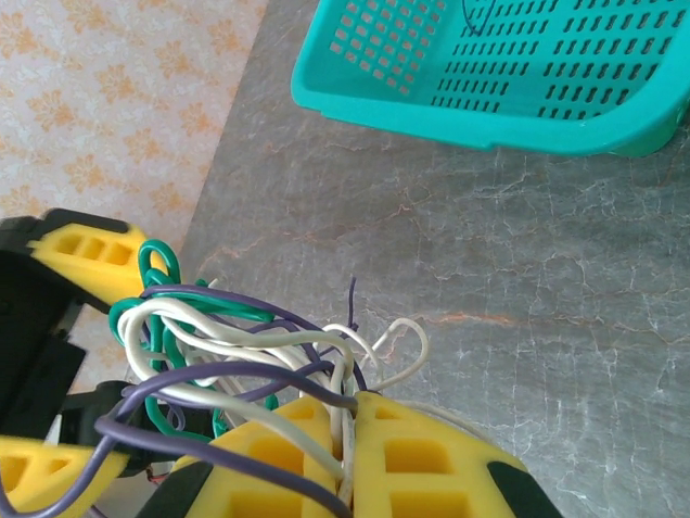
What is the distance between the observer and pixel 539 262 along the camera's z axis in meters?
0.259

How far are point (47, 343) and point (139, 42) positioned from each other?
576 millimetres

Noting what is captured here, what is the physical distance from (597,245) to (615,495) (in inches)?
5.00

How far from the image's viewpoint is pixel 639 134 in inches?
5.45

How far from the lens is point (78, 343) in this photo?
692 mm

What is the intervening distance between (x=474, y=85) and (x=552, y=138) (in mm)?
186

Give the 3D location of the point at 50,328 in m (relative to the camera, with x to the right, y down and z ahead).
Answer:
(-0.142, 0.033, 0.204)

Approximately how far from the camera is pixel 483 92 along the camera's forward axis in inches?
12.31

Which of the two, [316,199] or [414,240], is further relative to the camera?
[316,199]

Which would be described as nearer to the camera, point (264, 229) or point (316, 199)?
point (316, 199)

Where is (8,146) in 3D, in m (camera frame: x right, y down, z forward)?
(-0.451, -0.151, 0.564)

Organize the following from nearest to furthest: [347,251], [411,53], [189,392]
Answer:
[189,392], [411,53], [347,251]

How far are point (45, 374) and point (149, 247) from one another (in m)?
0.085

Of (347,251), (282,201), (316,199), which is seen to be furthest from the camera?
(282,201)

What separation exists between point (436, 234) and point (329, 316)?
0.430 feet

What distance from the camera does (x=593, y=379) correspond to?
0.732 feet

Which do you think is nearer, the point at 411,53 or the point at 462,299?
the point at 462,299

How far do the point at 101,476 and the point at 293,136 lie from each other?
1.419 feet

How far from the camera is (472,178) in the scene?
30.8 centimetres

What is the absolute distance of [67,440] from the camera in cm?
40.0

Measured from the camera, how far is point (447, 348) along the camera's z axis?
0.961 feet

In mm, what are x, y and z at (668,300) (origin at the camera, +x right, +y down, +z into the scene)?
(160, 20, 207)

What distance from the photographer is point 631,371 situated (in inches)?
8.32
